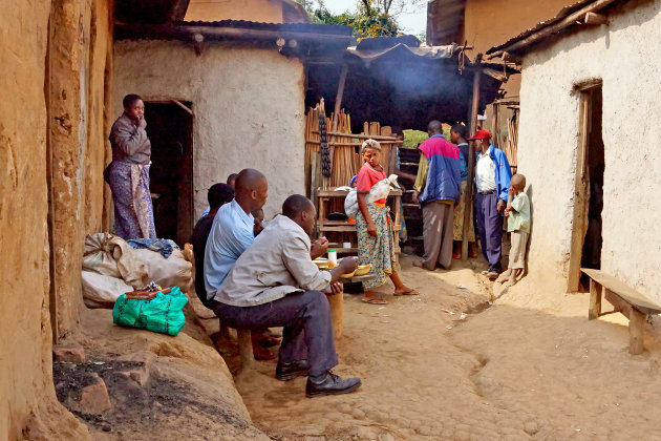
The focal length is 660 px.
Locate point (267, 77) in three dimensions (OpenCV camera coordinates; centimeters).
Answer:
(-87, -197, 902)

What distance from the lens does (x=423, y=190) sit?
32.2ft

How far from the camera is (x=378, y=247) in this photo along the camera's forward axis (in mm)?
7773

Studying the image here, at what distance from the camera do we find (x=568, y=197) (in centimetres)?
723

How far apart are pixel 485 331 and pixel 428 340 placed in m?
0.74

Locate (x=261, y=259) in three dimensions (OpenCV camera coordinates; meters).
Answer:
(-0.48, 0.27, 4.57)

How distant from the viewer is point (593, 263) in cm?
817

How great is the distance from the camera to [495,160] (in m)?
9.39

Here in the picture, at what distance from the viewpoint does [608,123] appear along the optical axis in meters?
6.45

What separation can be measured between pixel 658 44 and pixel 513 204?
9.54ft

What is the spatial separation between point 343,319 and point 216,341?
1735 millimetres

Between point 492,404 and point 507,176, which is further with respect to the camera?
point 507,176

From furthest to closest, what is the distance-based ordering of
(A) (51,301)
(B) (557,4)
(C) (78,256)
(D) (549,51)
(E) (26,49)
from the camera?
(B) (557,4)
(D) (549,51)
(C) (78,256)
(A) (51,301)
(E) (26,49)

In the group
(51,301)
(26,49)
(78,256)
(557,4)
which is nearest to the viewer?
(26,49)

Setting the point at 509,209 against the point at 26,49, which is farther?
the point at 509,209

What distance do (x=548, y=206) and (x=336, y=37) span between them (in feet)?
11.5

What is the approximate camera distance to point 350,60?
31.6 ft

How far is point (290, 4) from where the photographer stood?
53.7 ft

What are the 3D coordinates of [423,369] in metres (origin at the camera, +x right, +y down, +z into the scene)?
(0.76, 1.21, 5.33)

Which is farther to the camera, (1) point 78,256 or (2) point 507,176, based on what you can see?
(2) point 507,176

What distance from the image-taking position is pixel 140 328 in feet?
14.2

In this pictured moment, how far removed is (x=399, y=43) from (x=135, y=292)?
246 inches

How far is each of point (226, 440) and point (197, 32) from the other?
21.7 ft
